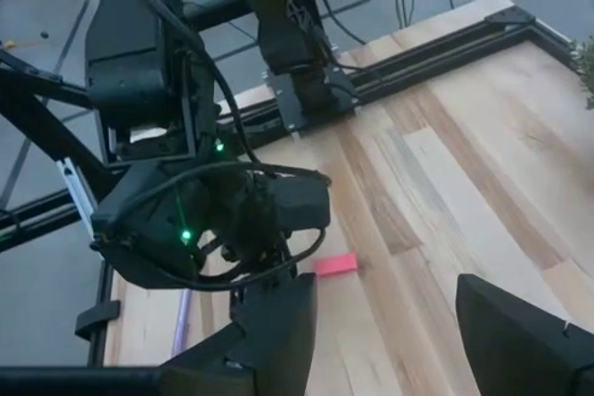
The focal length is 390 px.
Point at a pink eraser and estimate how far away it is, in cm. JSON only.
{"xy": [340, 264], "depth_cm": 46.3}
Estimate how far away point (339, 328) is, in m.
0.420
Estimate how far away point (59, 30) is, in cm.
364.0
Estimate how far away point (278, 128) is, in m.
0.634
